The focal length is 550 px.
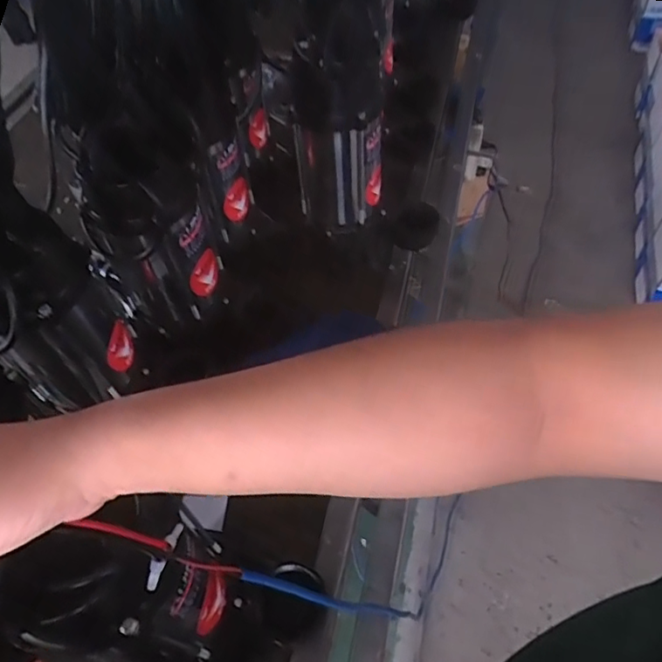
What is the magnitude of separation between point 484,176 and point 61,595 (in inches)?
60.21

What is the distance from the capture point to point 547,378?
1.000 ft

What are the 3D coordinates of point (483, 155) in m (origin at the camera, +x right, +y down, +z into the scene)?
(0.425, -0.488, 1.543)

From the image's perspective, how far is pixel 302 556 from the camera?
0.641 meters

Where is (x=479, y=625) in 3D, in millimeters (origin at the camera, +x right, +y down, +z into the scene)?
(356, 710, 1333)

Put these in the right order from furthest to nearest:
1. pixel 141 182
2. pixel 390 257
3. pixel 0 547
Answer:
pixel 390 257
pixel 141 182
pixel 0 547

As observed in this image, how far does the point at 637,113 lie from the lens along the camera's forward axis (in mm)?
2253

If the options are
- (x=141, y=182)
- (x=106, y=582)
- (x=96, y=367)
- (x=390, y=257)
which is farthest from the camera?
(x=390, y=257)

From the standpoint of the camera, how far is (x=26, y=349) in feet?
1.968

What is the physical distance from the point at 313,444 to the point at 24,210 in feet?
1.406

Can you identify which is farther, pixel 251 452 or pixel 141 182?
pixel 141 182

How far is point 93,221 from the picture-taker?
640 millimetres

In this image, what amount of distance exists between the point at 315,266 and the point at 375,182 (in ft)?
0.561

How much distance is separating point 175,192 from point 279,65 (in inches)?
17.39

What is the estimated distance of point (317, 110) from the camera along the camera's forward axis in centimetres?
72.9

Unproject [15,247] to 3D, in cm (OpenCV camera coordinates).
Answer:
(-30.7, -8.1, 53.9)

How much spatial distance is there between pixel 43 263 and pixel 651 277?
1805 millimetres

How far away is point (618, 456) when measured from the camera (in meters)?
0.300

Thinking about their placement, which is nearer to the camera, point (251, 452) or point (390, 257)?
point (251, 452)

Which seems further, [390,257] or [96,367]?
[390,257]

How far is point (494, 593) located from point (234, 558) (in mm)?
1010

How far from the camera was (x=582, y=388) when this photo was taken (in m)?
0.296

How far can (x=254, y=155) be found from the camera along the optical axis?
957mm
